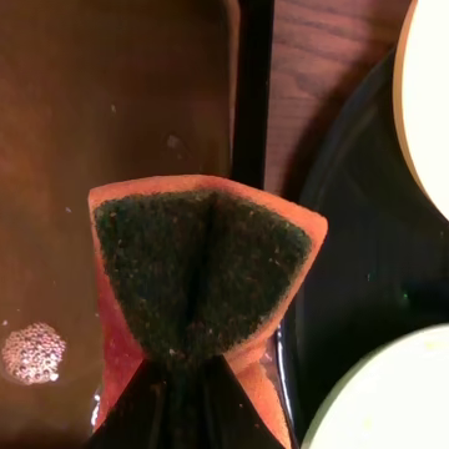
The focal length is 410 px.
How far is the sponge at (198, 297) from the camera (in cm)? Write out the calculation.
Physical span ≈ 4.3 cm
Endpoints: (188, 387), (212, 177)
Span in pixels = √((212 - 188)² + (387 - 177)²) = 211 px
Distance from the camera = focal length × physical span / span in pixels = 410 × 4.3 / 211 = 8.4 cm
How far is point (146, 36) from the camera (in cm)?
20.4
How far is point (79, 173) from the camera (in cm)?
20.4
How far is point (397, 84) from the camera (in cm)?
19.7
